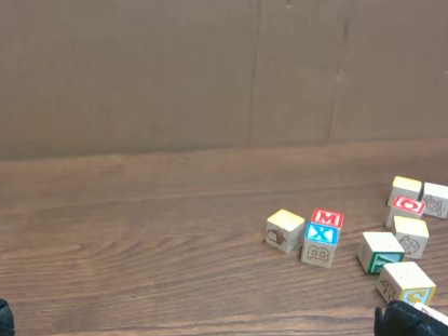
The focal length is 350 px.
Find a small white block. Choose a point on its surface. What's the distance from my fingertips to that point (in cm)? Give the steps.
Where the fingertips would meet: at (187, 319), depth ≈ 9.5 cm
Small white block: at (438, 193), depth ≈ 41.6 cm
Ahead = object depth − fingertip depth = 41.6 − 9.5 = 32.1 cm
Right of the fingertips ≈ 29.7 cm
Down from the fingertips ≈ -3.6 cm
Total distance = √(ahead² + right² + down²) = √(32.1² + 29.7² + (-3.6)²) = 43.9 cm
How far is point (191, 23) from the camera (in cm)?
53.3
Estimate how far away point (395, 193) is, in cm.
43.5
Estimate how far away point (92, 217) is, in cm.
43.9
